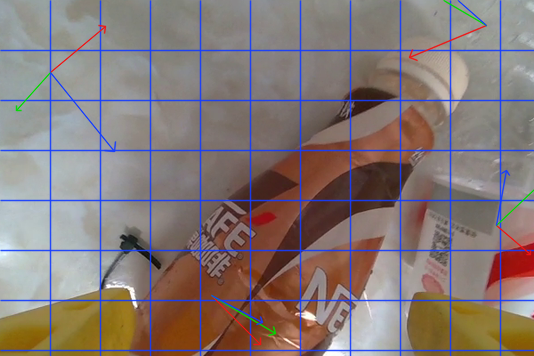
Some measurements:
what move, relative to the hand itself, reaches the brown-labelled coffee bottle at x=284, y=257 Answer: The brown-labelled coffee bottle at x=284, y=257 is 0.1 in to the right, 0.4 in up and 0.4 in forward.
